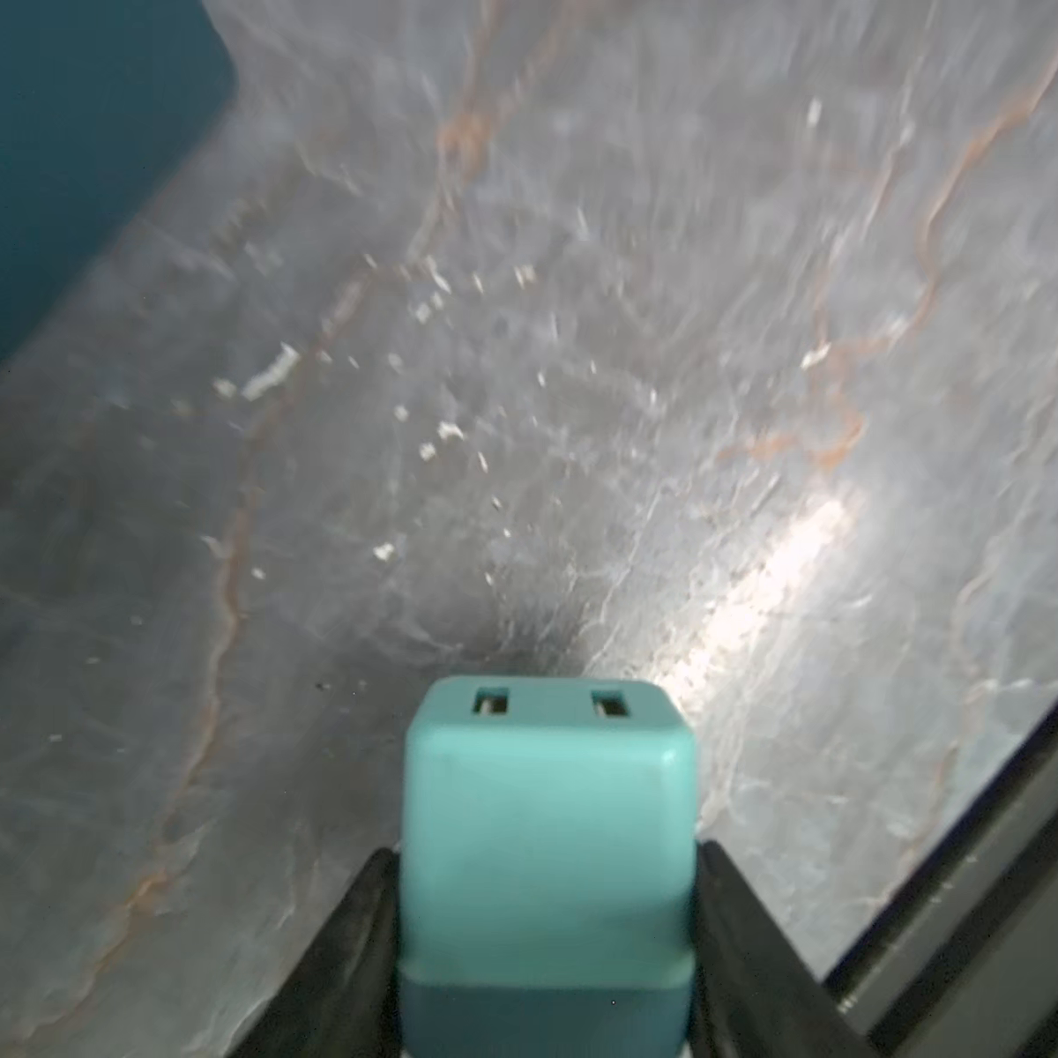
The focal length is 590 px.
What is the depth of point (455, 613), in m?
0.127
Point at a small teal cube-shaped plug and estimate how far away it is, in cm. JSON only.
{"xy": [550, 806], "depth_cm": 7.7}
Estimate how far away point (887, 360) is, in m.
0.133
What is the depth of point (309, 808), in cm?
12.5
